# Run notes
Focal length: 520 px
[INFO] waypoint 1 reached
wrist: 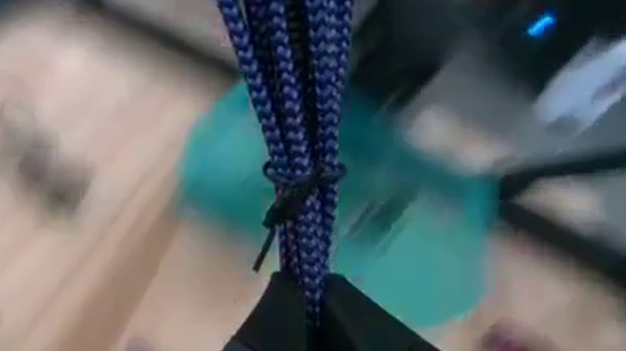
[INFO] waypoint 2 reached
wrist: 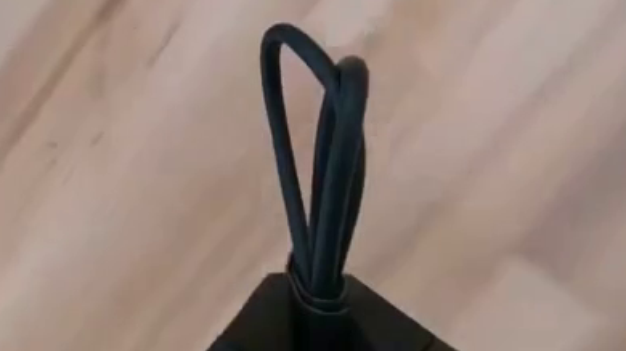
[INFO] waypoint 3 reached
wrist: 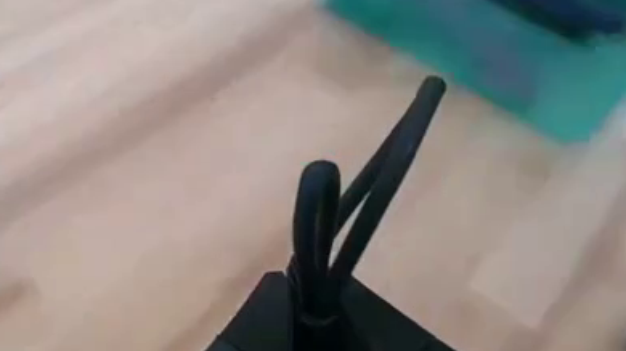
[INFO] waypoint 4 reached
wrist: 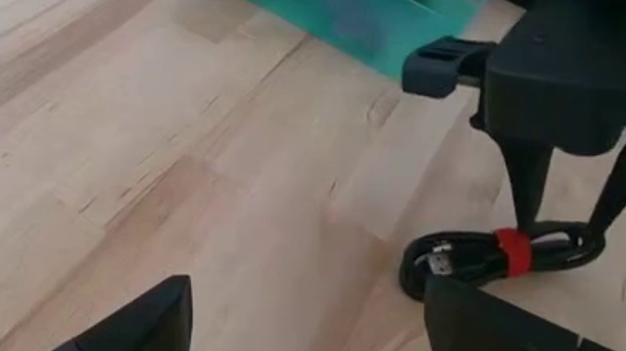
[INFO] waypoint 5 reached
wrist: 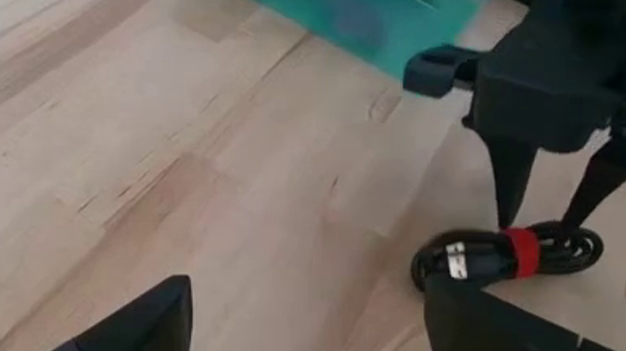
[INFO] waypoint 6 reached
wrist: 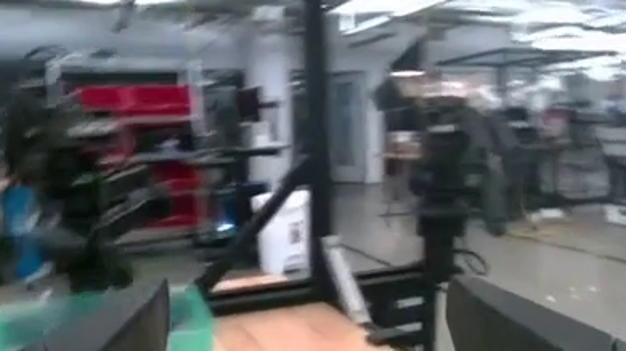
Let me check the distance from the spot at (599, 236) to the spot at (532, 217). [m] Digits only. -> 0.540
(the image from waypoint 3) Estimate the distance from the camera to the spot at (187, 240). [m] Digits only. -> 0.277
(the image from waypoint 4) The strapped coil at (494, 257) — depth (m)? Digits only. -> 0.305
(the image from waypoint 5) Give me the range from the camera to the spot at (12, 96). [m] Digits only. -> 0.313
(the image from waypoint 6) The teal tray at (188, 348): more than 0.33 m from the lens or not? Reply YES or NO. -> YES
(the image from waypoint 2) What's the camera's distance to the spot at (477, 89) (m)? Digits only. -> 0.190
